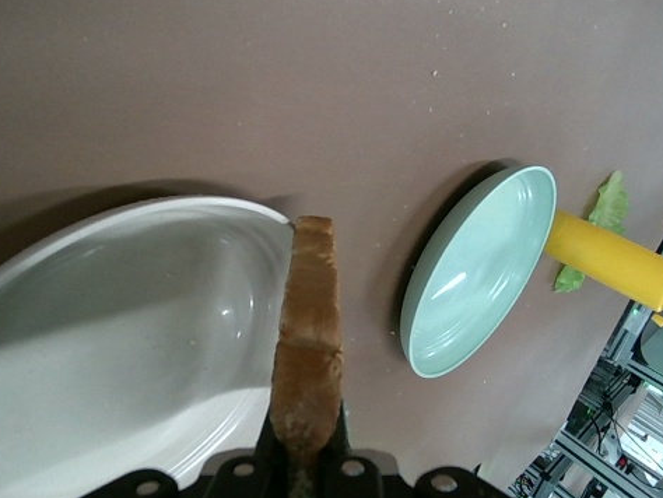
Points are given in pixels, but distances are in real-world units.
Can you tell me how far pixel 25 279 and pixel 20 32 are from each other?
8.0 centimetres

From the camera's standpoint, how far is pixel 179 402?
281mm

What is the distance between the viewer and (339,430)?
0.14 metres

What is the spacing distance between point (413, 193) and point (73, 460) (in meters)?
0.24

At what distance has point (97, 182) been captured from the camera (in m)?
0.20

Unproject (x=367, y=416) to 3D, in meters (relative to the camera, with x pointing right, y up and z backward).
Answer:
(0.032, -0.147, -0.485)

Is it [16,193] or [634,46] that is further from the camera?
[634,46]

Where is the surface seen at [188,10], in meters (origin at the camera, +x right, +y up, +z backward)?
(-0.052, 0.086, -0.192)

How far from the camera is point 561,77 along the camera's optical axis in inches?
17.08

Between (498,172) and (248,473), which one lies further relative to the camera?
(498,172)

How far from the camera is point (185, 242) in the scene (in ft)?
0.75

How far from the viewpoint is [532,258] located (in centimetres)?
52.2

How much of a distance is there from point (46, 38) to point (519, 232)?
1.397 feet

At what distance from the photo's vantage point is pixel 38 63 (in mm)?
168

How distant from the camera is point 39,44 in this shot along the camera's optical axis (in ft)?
0.54

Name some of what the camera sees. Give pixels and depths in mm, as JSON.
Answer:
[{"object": "slice", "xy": [309, 349], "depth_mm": 139}]

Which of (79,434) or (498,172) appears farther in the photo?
(498,172)

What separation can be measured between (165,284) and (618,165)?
0.63 meters
